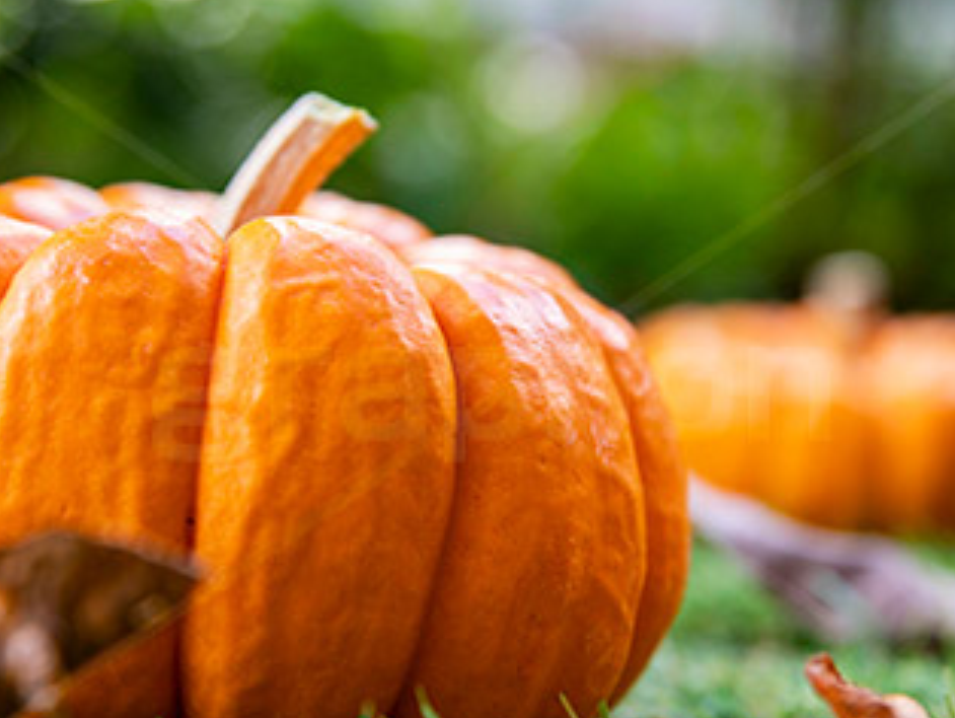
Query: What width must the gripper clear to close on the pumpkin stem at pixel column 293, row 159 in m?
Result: about 0.008 m
